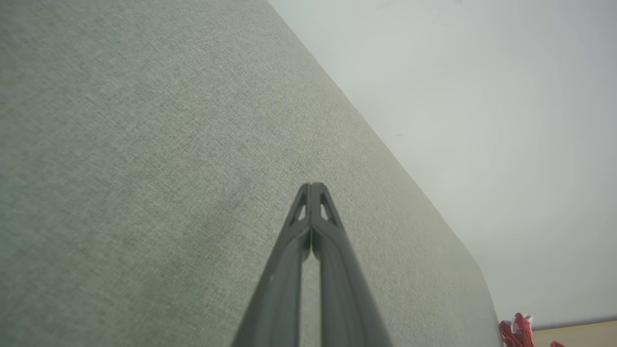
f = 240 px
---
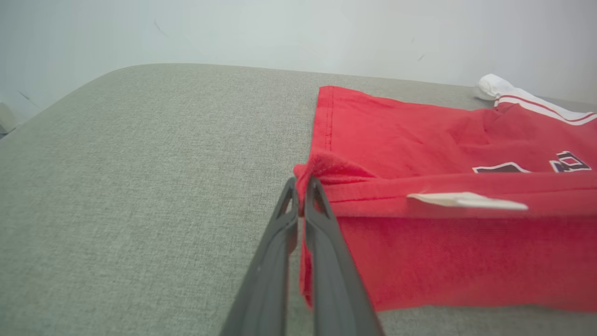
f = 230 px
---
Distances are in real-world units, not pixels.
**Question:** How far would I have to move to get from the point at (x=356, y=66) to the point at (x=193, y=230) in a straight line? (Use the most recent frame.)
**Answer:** 52.9 cm.

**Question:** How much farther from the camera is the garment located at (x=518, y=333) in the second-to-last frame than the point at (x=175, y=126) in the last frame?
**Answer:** 25.3 cm.

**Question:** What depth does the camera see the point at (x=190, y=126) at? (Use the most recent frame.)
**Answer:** 21.6 cm.

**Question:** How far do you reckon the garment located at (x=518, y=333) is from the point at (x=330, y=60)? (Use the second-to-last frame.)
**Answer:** 73.4 cm.

